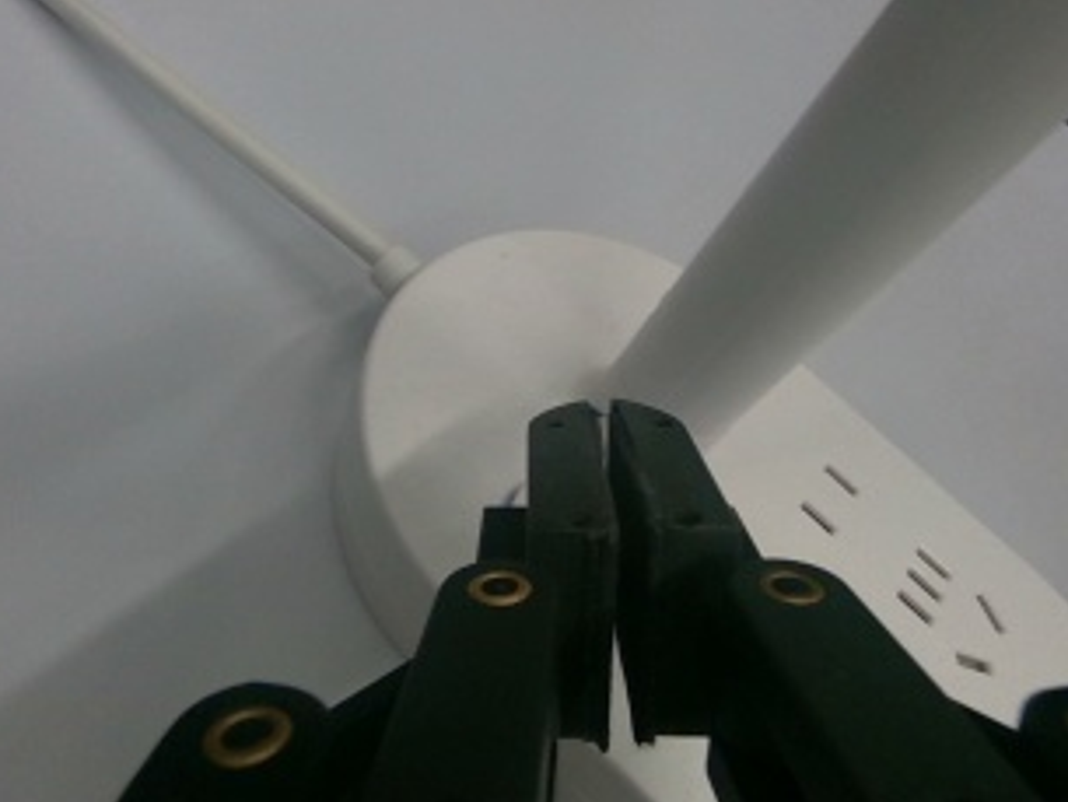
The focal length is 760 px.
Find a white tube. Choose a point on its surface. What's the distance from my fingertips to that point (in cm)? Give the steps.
Where the fingertips would meet: pixel (593, 467), depth ≈ 11.4 cm
White tube: pixel (968, 71), depth ≈ 7.3 cm
Forward = object depth - fingertip depth = 7.3 - 11.4 = -4.1 cm
Right of the fingertips ≈ 3.3 cm
Down from the fingertips ≈ -4.1 cm
Distance = sqrt(forward^2 + right^2 + down^2) = sqrt((-4.1)^2 + 3.3^2 + (-4.1)^2) = 6.7 cm
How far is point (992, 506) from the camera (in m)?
0.216
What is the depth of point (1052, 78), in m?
0.072
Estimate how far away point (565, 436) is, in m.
0.094
